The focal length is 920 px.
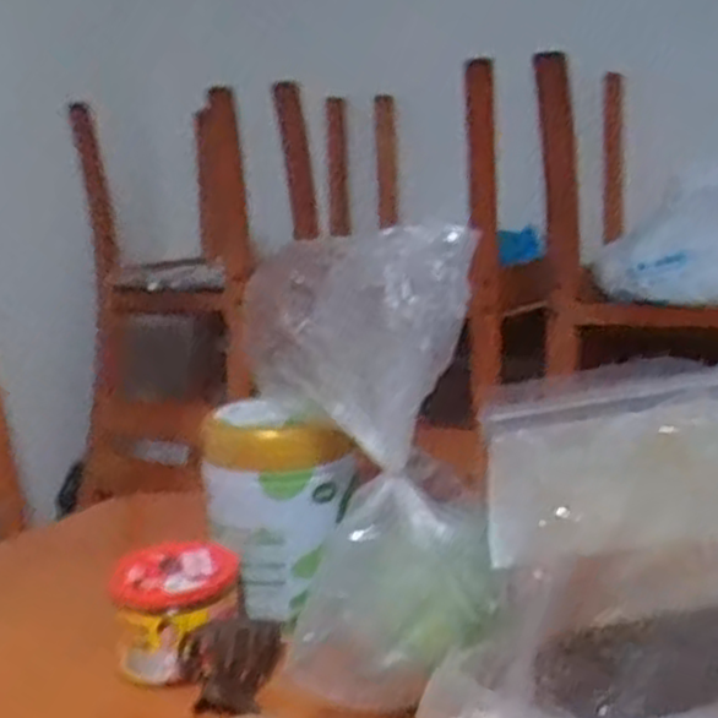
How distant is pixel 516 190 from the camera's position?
1.474 m

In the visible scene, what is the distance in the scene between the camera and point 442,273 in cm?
61.4

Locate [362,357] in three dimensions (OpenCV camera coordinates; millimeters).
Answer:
(2, -2, 640)

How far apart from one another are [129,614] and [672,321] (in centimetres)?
82.6

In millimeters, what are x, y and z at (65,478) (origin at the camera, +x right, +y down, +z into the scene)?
(-560, 227, 1761)

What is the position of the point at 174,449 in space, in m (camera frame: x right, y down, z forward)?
(-0.325, 0.158, 1.625)

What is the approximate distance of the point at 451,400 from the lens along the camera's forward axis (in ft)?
4.634

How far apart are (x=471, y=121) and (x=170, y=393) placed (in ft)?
2.346

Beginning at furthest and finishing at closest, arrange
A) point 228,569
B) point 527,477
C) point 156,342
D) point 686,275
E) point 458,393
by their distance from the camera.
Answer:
point 156,342 > point 458,393 > point 686,275 > point 228,569 > point 527,477

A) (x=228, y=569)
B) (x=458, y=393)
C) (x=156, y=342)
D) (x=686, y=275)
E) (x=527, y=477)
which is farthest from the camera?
(x=156, y=342)

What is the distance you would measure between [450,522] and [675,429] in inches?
6.62

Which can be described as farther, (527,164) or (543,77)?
(527,164)

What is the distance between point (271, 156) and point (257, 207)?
3.29 inches

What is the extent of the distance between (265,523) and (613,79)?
103.9 cm

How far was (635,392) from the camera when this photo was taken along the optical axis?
581mm

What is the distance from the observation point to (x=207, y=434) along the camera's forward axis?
2.533 feet

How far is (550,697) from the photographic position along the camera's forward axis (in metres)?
0.563

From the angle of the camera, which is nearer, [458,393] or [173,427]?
[458,393]

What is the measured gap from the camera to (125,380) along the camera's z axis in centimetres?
167.8

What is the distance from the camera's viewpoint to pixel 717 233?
1311mm

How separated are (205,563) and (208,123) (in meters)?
0.943

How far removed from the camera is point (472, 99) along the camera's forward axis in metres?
1.387

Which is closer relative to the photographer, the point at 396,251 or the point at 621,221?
the point at 396,251
